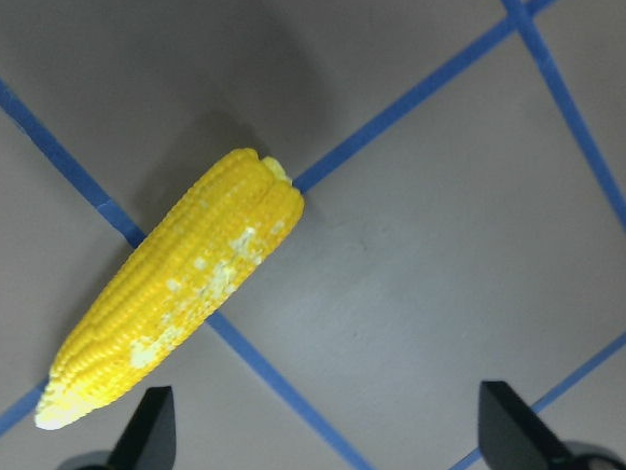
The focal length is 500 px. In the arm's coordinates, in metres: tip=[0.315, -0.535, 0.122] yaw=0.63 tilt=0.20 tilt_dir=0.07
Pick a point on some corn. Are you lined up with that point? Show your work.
Corn: pixel (179, 305)
Spot straight below the gripper: (269, 270)
Error right in the picture: about -0.049 m
Error up in the picture: about 0.000 m
Picture right, in the arm's axes = (cos(yaw), sin(yaw)) = (cos(0.63), sin(0.63)) = (0.808, 0.589)
Picture up, in the arm's axes = (-sin(yaw), cos(yaw)) = (-0.589, 0.808)
Move = error right * picture right + error up * picture up = -0.049 * (0.808, 0.589) + 0.000 * (-0.589, 0.808) = (-0.040, -0.029) m
Goal = tip + move = (0.315, -0.535) + (-0.040, -0.029) = (0.275, -0.564) m
Length of the move = sqrt((-0.040)^2 + (-0.029)^2) = 0.049 m
Lined up (within 0.02 m)? 0.049 >= 0.02, so no
